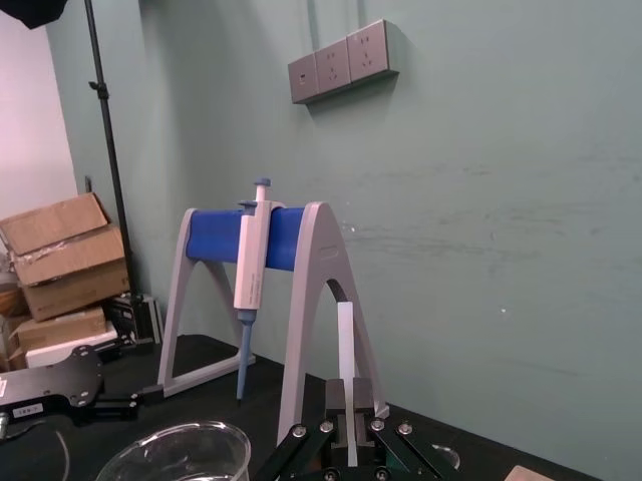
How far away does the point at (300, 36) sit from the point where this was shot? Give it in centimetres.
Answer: 87.0
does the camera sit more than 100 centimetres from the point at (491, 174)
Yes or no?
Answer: no
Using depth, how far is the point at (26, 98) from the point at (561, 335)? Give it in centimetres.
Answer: 258.8
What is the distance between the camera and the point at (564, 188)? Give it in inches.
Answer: 22.3
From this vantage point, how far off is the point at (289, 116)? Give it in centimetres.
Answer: 93.5
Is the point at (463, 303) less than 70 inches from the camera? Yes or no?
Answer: yes
